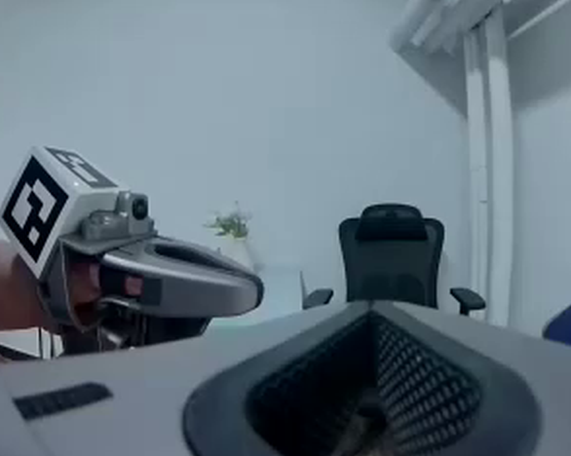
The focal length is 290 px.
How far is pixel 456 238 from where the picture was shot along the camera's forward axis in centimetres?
137.0

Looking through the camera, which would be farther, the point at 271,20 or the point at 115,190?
the point at 271,20

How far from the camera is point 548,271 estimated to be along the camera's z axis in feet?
2.799

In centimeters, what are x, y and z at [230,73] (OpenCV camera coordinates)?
(-28.5, -70.6, 128.2)

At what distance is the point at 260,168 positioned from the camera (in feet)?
4.399

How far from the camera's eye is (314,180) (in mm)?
1340

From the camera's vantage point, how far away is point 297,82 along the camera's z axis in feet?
4.191

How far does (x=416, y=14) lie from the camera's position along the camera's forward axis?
933 millimetres

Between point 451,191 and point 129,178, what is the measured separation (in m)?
1.581

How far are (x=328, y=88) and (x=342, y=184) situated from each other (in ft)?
1.524

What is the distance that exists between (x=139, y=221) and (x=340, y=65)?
131.7 centimetres

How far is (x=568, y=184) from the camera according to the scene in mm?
713

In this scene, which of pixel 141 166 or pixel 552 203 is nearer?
pixel 552 203

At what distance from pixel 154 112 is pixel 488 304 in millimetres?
1681

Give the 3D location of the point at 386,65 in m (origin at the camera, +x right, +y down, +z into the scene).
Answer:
(0.477, -0.806, 1.247)

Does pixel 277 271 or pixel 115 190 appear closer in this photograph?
pixel 115 190

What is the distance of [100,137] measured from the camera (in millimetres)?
1348

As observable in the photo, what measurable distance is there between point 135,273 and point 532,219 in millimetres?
1298

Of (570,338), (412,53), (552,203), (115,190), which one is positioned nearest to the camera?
(115,190)

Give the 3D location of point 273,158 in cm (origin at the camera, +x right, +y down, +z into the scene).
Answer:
(-6.0, -31.0, 133.3)

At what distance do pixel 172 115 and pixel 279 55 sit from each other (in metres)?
0.577

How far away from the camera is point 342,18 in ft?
4.000

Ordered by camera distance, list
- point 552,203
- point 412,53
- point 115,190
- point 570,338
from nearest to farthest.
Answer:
point 115,190 → point 570,338 → point 552,203 → point 412,53
